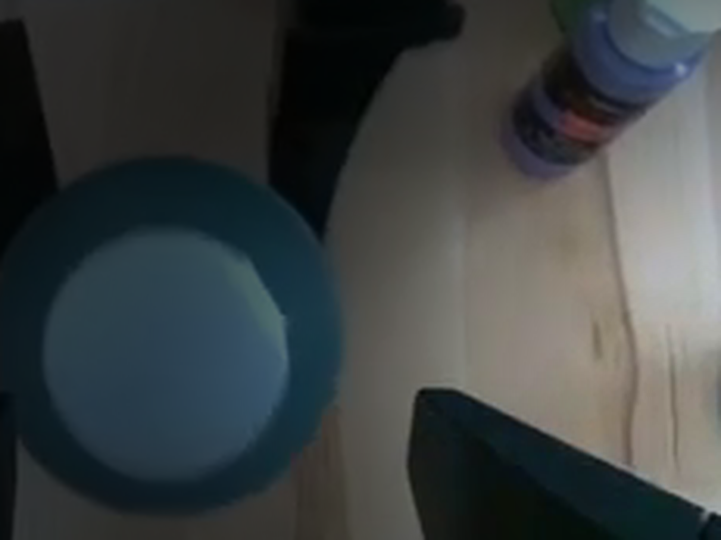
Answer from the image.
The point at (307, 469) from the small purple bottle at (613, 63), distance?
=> About 151 mm.
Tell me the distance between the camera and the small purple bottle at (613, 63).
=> About 305 mm.
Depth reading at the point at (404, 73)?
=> About 376 mm.
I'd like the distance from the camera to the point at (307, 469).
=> About 330 mm.
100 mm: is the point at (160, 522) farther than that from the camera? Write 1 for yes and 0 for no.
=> 1
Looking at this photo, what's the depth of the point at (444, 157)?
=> About 370 mm.
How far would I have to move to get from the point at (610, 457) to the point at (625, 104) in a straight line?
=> About 114 mm.
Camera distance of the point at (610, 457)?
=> About 352 mm.
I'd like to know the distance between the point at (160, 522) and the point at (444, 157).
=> About 159 mm.
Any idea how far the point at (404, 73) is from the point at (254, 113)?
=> About 56 mm.
